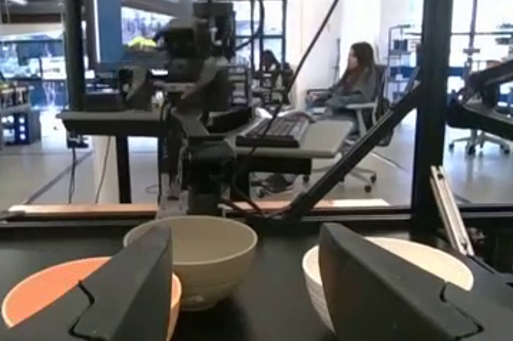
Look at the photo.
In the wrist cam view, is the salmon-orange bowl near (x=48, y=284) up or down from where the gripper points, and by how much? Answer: down by 8.0 in
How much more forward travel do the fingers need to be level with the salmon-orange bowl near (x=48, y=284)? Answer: roughly 11.2 in
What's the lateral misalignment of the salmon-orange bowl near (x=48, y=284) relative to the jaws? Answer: left by 6.4 in
